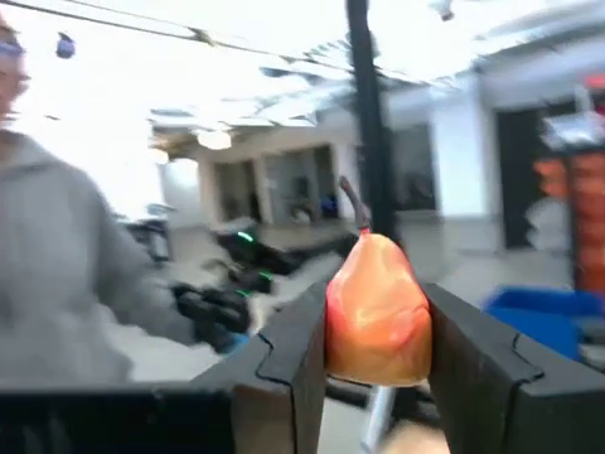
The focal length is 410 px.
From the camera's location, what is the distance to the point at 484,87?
15.211 ft

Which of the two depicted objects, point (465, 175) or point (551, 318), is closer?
point (551, 318)

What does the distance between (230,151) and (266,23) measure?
208.2cm

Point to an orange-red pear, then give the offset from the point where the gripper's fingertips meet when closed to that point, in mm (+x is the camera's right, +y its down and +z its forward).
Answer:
(376, 315), offset (-2, -1, -23)

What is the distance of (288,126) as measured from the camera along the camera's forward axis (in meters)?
5.597

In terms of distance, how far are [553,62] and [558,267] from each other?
293.3 centimetres

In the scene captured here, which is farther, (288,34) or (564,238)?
(288,34)

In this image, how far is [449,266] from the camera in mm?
4016

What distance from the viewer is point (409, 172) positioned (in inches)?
211.52

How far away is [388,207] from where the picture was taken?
591mm

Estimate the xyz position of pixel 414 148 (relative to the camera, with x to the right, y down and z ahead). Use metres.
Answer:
(1.475, -1.037, 5.288)

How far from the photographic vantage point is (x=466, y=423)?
72 millimetres

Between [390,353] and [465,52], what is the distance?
17.229 ft

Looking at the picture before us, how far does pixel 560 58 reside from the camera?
4104 mm

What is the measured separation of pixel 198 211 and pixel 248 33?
241.3cm

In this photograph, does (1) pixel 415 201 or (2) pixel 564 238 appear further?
(1) pixel 415 201

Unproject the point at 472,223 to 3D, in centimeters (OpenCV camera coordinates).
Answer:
(214.2, -4.0, 500.3)

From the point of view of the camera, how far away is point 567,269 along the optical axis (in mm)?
2274
